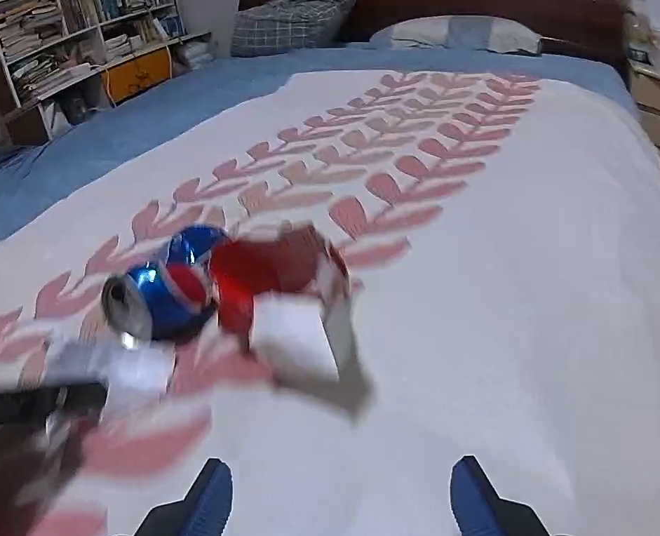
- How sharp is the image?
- Somewhat soft, with motion blur in the foreground
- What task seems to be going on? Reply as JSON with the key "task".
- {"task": "picking up trash from a bed"}
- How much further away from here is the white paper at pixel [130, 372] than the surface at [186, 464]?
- 6.3 cm.
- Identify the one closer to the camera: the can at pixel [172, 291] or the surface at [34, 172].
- The can at pixel [172, 291].
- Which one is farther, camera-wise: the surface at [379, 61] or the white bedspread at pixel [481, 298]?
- The surface at [379, 61].
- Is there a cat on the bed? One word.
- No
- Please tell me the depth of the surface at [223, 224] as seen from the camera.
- 42.9 cm.
